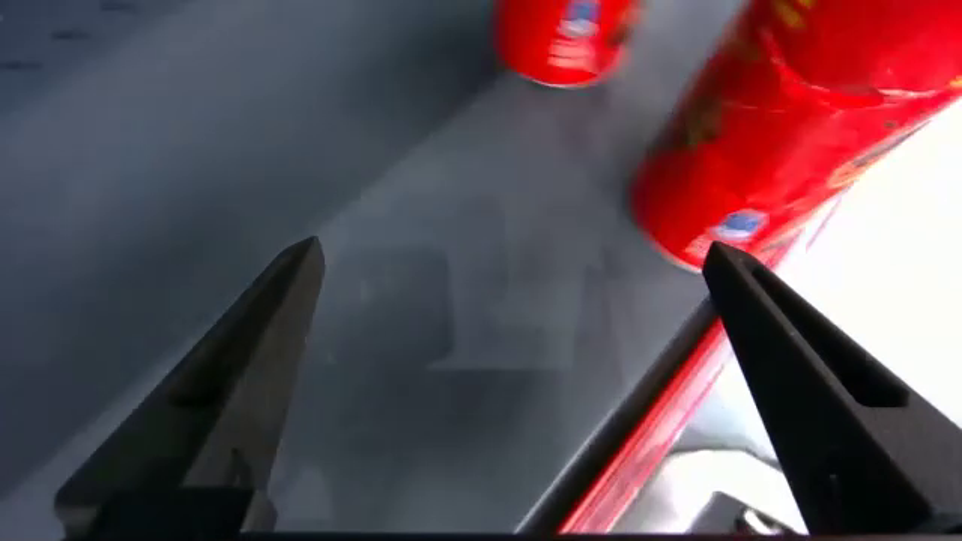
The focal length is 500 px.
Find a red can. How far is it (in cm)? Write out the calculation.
Pixel: (562, 36)
Edges: (496, 43), (624, 43)
Span in pixels = 624 − 496 = 128 px
Actual span ≈ 5.4 cm
Depth = focal length × actual span / span in pixels = 500 × 5.4 / 128 = 21.1 cm
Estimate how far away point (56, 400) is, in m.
0.18
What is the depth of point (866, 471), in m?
0.07
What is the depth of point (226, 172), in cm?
21.7
